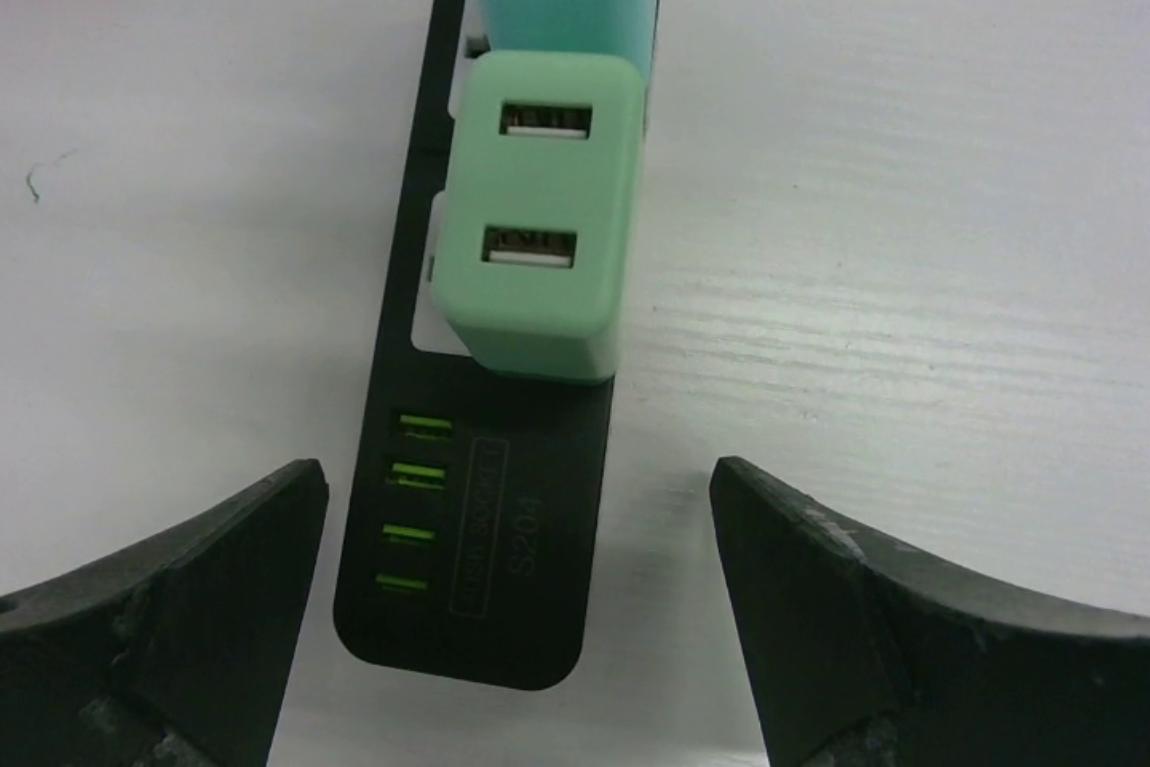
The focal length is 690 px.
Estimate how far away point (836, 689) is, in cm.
9.0
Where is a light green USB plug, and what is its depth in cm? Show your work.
Position in the image: (547, 147)
Edge pixels: (447, 203), (631, 223)
Apparent span = √((631 − 447)² + (223 − 203)²) = 185 px
True span ≈ 2.4 cm
Depth = focal length × true span / apparent span = 690 × 2.4 / 185 = 9.0 cm
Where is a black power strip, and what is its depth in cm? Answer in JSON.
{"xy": [479, 459], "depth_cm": 13.2}
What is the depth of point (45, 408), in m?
0.178
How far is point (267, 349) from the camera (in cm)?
17.4
